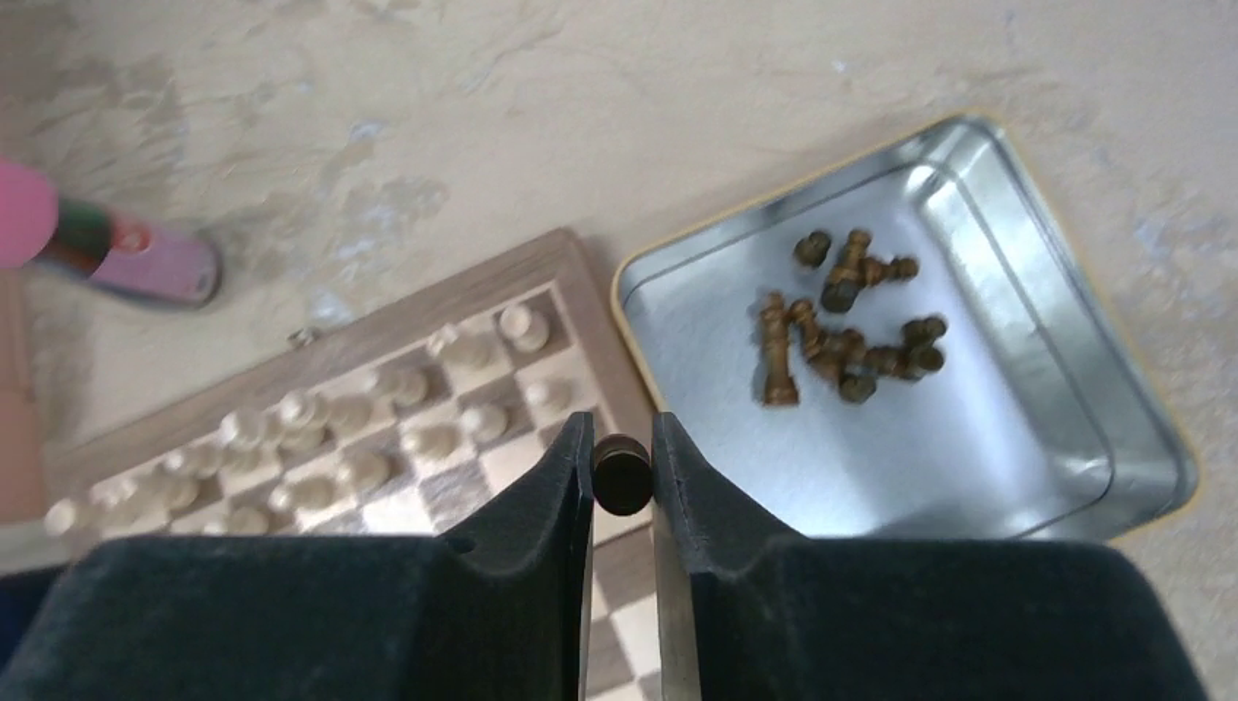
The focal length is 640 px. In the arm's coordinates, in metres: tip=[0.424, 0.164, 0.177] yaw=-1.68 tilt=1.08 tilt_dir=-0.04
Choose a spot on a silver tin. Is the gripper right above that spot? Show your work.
Silver tin: pixel (935, 424)
Spot straight below the gripper: (668, 451)
Gap right in the picture ~ 0.126 m
Gap up in the picture ~ 0.012 m
Picture right, in the arm's axes = (cos(yaw), sin(yaw)) = (cos(-1.68), sin(-1.68)) = (-0.109, -0.994)
Picture up, in the arm's axes = (-sin(yaw), cos(yaw)) = (0.994, -0.109)
Move = gap right * picture right + gap up * picture up = 0.126 * (-0.109, -0.994) + 0.012 * (0.994, -0.109) = (-0.002, -0.127) m
Target = tip + move = (0.424, 0.164) + (-0.002, -0.127) = (0.422, 0.037) m
Distance to move = sqrt((-0.002)**2 + (-0.127)**2) = 0.127 m
Lined up (within 0.02 m)? 0.127 >= 0.02, so no
